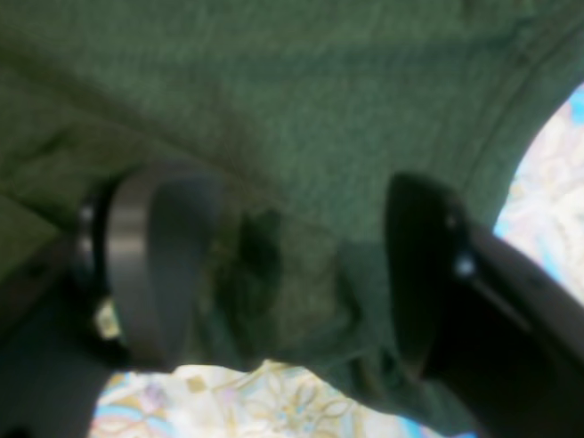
### What depth does the camera see the point at (238, 187) at?
0.203 m

### Compared with the point at (99, 271), is the point at (419, 116) farther from the camera? True or false?
True

### What distance separates the point at (428, 342) from the camera?
0.092 m

### What's the distance from my viewpoint to the point at (450, 232)?
0.086 m

### What's the camera's distance to the point at (443, 60)?
0.198 m

